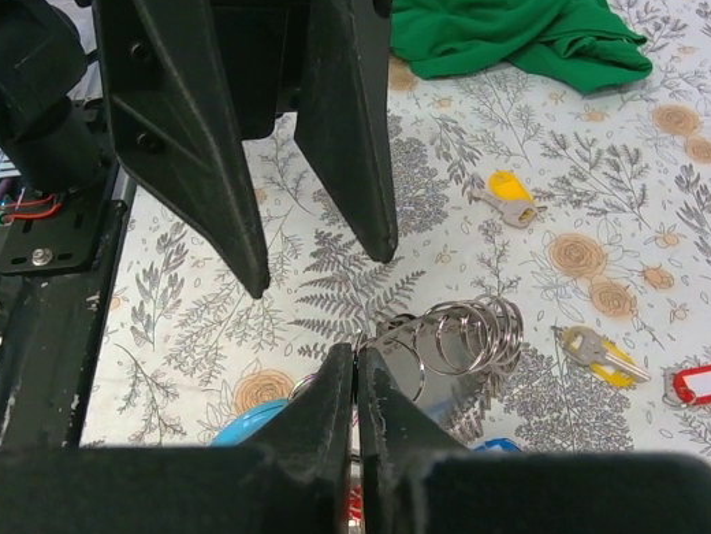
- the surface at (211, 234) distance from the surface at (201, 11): 6.1 cm
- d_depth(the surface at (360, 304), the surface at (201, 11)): 22.4 cm
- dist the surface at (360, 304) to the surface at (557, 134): 23.3 cm
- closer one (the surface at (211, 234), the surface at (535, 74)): the surface at (211, 234)
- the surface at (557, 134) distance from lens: 45.4 cm
